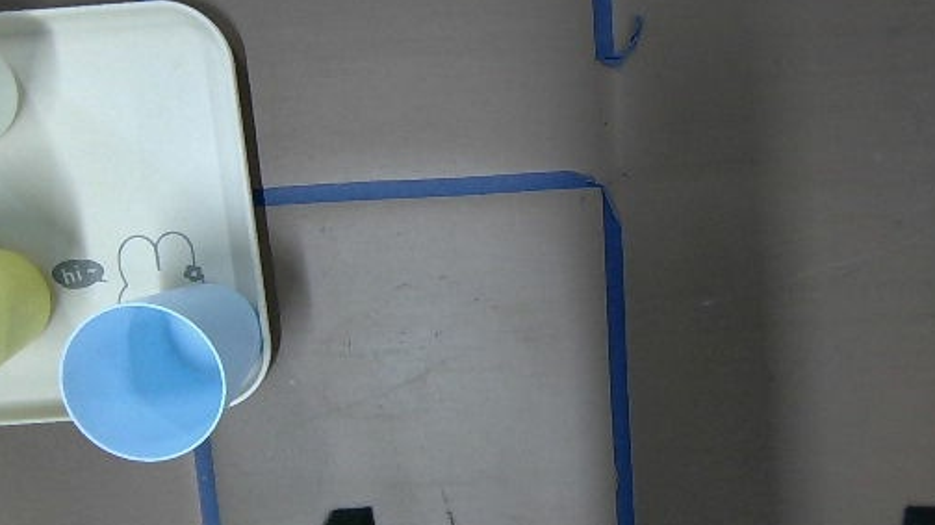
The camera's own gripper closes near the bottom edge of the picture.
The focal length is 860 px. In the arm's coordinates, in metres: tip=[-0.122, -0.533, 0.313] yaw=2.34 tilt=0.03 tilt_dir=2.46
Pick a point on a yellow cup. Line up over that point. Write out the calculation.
Yellow cup: at (15, 295)
Going straight down, the gripper lands at: (590, 255)
Offset right in the picture: about -0.294 m
Offset up in the picture: about -0.008 m
Picture right, in the arm's axes = (cos(yaw), sin(yaw)) = (cos(2.34), sin(2.34)) = (-0.696, 0.718)
Picture up, in the arm's axes = (-sin(yaw), cos(yaw)) = (-0.718, -0.696)
Move = offset right * picture right + offset up * picture up = -0.294 * (-0.696, 0.718) + (-0.008) * (-0.718, -0.696) = (0.210, -0.206) m
Goal = tip + move = (-0.122, -0.533) + (0.210, -0.206) = (0.088, -0.739) m
Distance to move = sqrt(0.210^2 + (-0.206)^2) = 0.294 m
Lined up already (within 0.02 m)? 0.294 >= 0.02, so no
